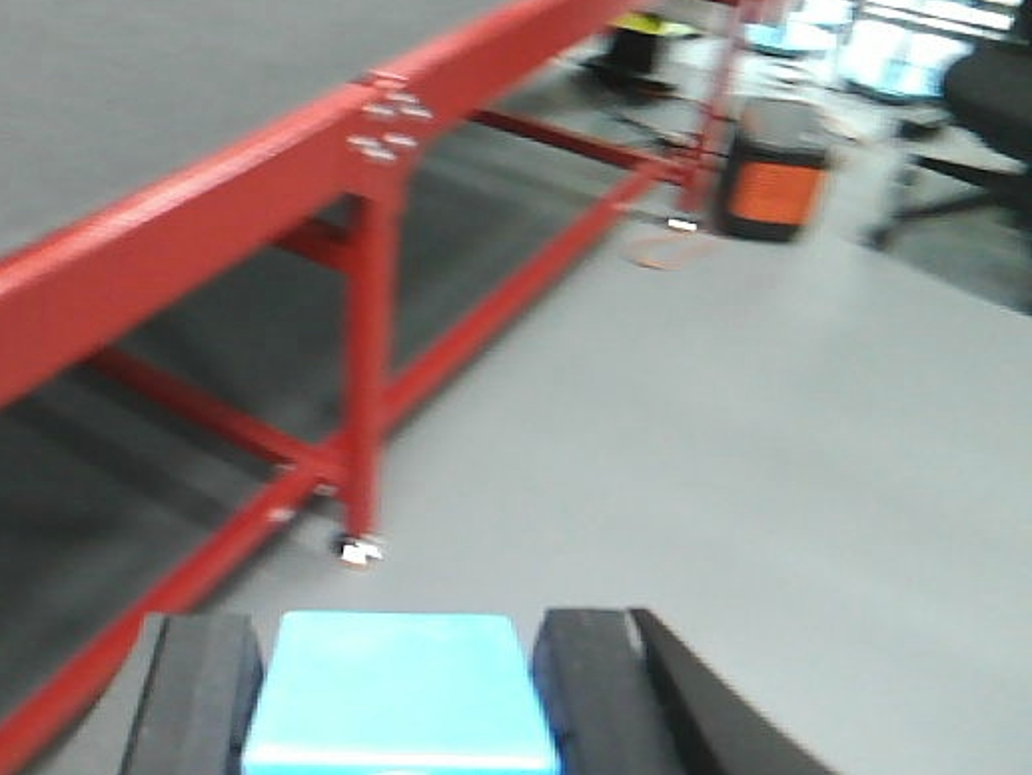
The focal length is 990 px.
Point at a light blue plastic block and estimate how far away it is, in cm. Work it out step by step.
Position in the image: (400, 758)
Edges: (244, 757), (557, 774)
Size in the image = sqrt((557 - 244)^2 + (774 - 757)^2) = 313 px
Real size ≈ 3.1 cm
Depth = focal length * real size / size in the image = 990 * 3.1 / 313 = 9.8 cm
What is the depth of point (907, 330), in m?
2.15
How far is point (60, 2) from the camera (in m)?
1.07
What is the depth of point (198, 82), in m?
1.05
